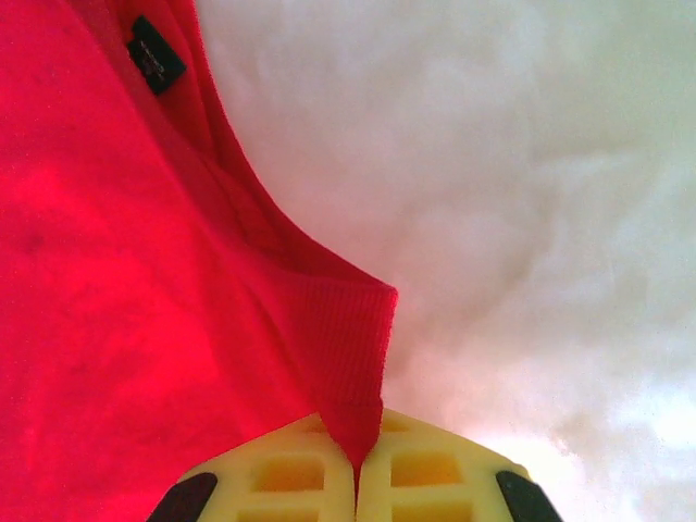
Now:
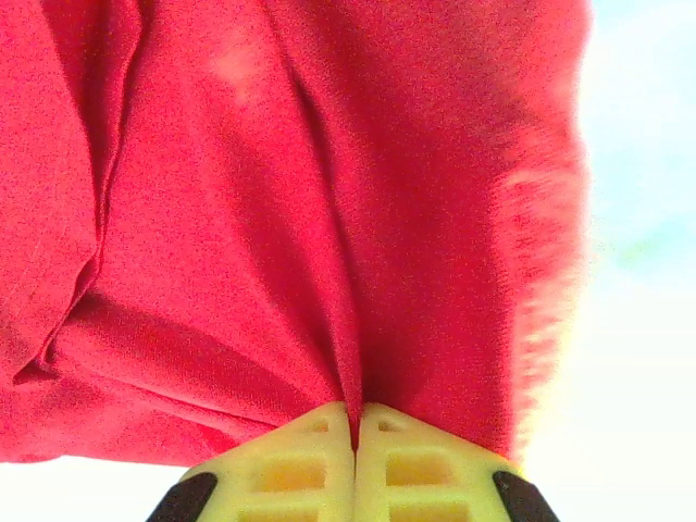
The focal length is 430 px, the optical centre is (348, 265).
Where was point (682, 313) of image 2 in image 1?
[597, 474]
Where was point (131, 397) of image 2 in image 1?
hidden
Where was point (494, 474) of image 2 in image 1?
on the gripper
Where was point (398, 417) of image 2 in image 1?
moved
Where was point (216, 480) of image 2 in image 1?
on the gripper
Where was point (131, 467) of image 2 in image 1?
out of view
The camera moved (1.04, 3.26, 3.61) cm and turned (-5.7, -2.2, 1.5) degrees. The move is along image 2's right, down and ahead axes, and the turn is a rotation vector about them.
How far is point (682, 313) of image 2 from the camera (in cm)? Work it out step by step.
In image 1: (597, 474)
Lens distortion: small
With the camera's turn undone = (597, 474) rotated by (5.7, 2.2, -1.5) degrees = (613, 421)
Shift in y = 421 - 313 = 108 px
Pixels from centre = 421 - 265 = 156 px
Depth = (focal length * move down - pixels from centre * move ahead) / shift = (430 * 3.26 - 156 * 3.61) / 108 = (1401.8 - 563.16) / 108 = 838.64 / 108 = 7.8 cm
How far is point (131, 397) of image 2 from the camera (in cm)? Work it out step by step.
In image 1: hidden, so can't triangulate
Depth ~ 12.5 cm
